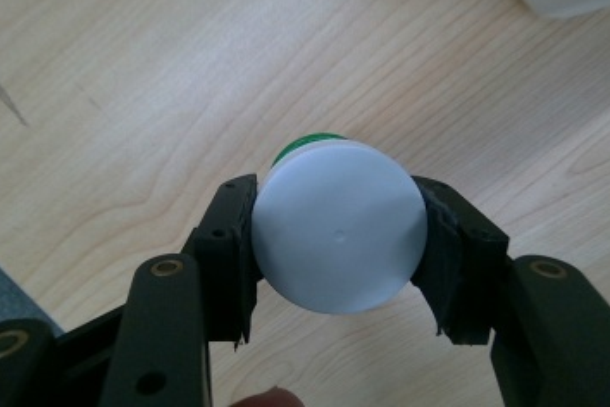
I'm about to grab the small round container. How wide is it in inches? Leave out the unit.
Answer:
1.6
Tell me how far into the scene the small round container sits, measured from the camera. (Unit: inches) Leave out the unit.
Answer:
3.5
